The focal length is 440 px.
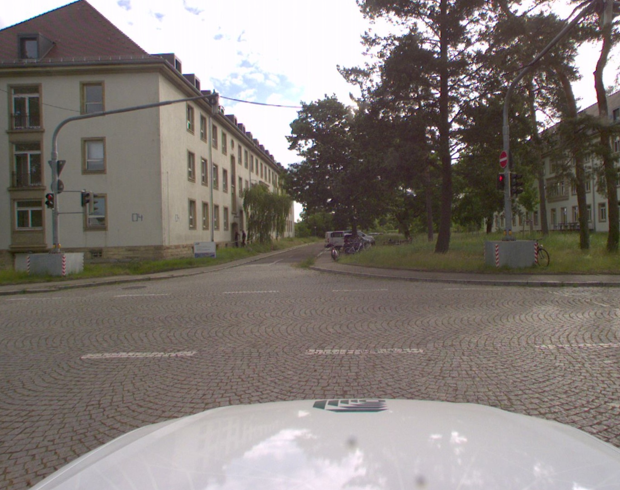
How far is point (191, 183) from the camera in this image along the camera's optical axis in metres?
32.8

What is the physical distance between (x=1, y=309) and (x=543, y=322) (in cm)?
1153

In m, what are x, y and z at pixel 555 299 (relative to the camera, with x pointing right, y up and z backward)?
(5.14, -1.13, -8.93)

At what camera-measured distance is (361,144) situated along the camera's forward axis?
69.2 ft

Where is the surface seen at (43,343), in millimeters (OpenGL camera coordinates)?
(-3963, -1444, -7015)

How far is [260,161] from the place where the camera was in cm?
5840

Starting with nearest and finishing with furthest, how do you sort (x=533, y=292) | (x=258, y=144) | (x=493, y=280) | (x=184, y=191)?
1. (x=533, y=292)
2. (x=493, y=280)
3. (x=184, y=191)
4. (x=258, y=144)

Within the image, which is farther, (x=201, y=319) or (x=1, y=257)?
(x=1, y=257)

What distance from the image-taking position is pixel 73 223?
28.2 m

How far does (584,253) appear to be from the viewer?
1928 centimetres

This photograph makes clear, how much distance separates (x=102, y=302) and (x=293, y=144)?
88.8ft

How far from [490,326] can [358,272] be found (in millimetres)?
10224

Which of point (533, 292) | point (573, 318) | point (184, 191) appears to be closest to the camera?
point (573, 318)

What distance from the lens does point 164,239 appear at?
27954 mm

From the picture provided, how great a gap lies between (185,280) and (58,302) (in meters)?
5.22

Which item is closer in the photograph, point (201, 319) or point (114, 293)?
point (201, 319)

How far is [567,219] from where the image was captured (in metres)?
55.8

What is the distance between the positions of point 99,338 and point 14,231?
26.3 metres

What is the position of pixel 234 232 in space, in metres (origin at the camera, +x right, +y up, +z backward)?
(-7.51, 1.27, -45.82)

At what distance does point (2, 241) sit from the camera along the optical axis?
1129 inches

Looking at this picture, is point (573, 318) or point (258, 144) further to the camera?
point (258, 144)

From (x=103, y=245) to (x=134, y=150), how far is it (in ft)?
19.8

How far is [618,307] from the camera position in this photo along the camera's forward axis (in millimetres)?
7922
